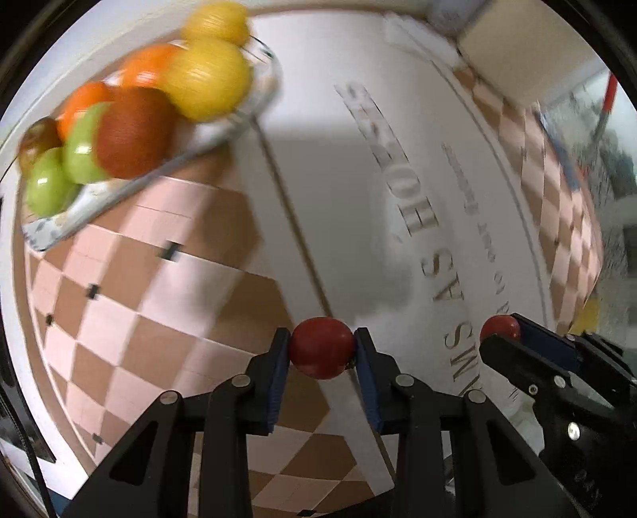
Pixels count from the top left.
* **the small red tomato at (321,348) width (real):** 3.0 centimeters
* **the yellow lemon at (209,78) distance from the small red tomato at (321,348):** 17.2 centimeters
